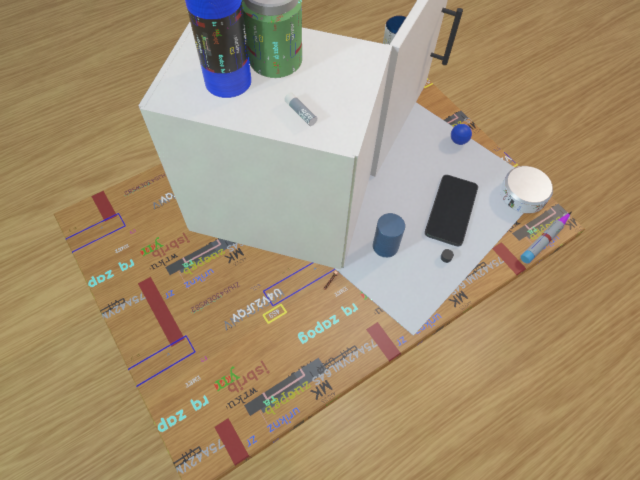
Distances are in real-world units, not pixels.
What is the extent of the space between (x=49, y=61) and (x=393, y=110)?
1.925 metres

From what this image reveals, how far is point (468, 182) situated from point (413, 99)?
20.0 cm

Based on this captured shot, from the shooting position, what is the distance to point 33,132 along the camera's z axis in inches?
78.78

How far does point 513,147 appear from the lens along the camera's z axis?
78.98 inches

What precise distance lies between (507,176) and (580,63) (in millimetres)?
1674

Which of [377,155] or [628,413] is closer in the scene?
[377,155]

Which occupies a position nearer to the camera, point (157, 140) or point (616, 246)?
point (157, 140)

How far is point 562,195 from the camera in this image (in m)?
1.899

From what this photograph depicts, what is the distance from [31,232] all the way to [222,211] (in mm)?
1292

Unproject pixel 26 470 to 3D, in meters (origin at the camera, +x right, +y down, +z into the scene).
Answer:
(-0.805, 0.632, 1.416)

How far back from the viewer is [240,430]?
73.8cm

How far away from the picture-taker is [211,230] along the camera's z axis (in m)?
0.873

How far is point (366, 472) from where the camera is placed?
1428 mm

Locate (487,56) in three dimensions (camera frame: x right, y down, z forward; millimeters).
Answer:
(732, -802, 2255)

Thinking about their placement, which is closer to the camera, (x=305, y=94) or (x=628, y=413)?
(x=305, y=94)

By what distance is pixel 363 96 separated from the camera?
0.655 m

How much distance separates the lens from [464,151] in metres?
0.994
